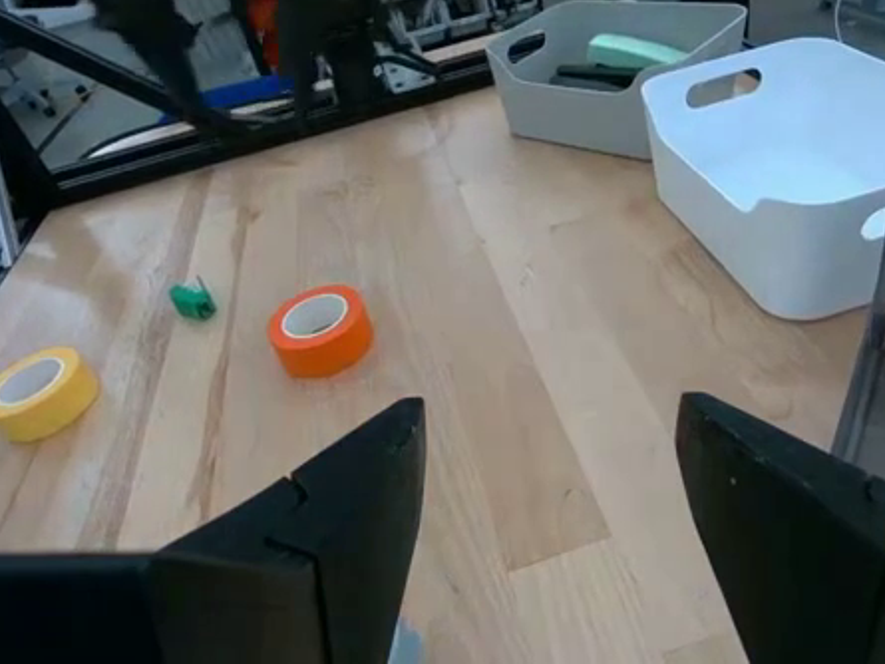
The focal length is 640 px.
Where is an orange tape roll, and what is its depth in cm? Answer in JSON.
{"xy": [319, 325], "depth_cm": 40.8}
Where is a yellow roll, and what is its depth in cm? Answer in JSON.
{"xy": [40, 394], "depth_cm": 39.0}
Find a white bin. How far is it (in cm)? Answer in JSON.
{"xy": [788, 164], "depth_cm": 47.0}
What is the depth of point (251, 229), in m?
0.562
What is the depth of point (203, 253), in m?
0.543
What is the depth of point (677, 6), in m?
0.551
